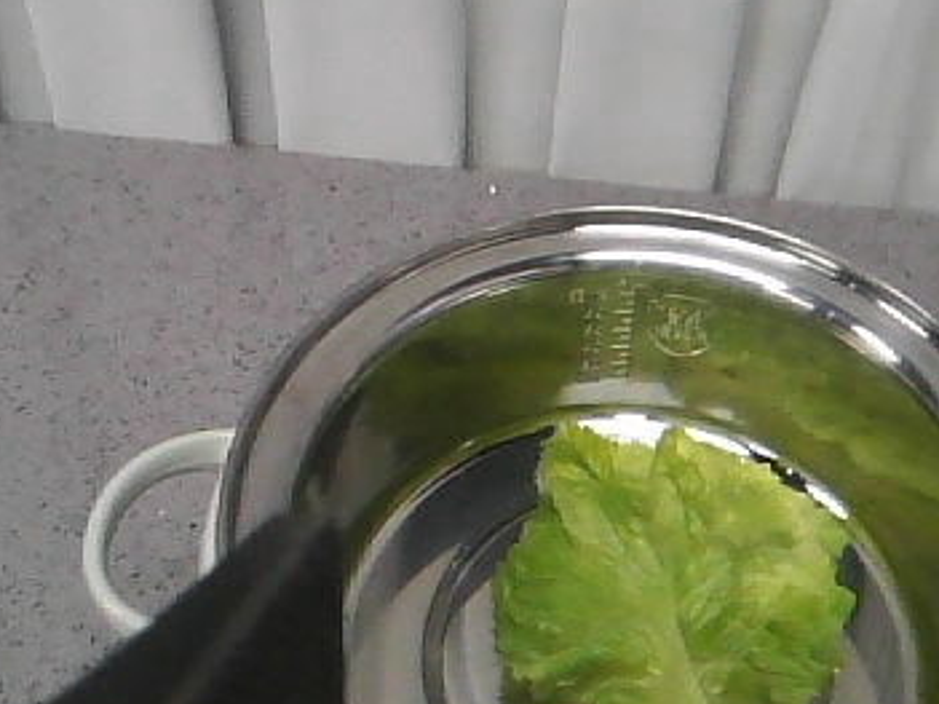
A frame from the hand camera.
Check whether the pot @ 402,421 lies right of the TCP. no
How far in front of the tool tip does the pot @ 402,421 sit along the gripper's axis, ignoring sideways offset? Approximately 27.9 cm.
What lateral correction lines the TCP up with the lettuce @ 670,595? 0.8 cm to the right.
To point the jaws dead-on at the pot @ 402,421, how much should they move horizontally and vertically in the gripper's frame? Go 7.8 cm to the left and 13.6 cm down.
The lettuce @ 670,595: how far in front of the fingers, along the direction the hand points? Approx. 24.3 cm.
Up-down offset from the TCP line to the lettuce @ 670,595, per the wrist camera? Around 17.8 cm down, I think.
